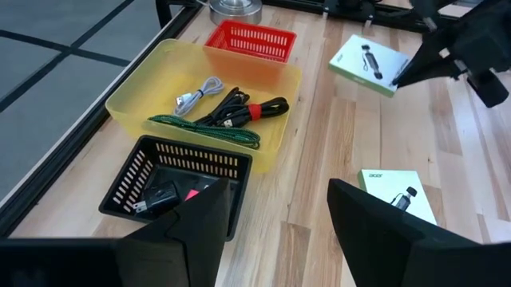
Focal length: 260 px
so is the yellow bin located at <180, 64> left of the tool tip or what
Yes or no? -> yes
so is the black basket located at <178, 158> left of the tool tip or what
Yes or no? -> yes
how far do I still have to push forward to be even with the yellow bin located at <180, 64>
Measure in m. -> 0.410 meters
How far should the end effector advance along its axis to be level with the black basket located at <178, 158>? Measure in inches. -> 9.1 inches
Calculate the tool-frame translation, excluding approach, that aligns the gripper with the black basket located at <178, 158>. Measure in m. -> left: 0.120 meters, down: 0.082 meters
